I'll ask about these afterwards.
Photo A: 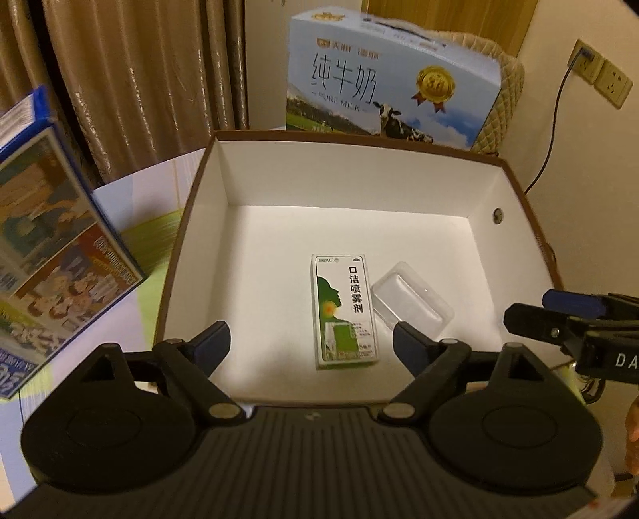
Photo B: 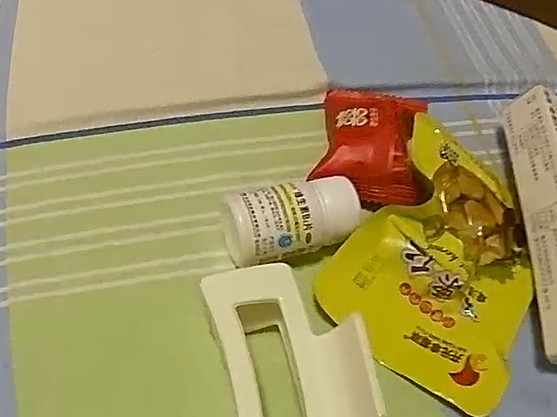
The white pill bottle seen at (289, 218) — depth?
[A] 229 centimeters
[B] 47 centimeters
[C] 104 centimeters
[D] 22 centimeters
[D] 22 centimeters
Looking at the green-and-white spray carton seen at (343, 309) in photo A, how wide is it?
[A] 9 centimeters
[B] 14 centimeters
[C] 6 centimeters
[C] 6 centimeters
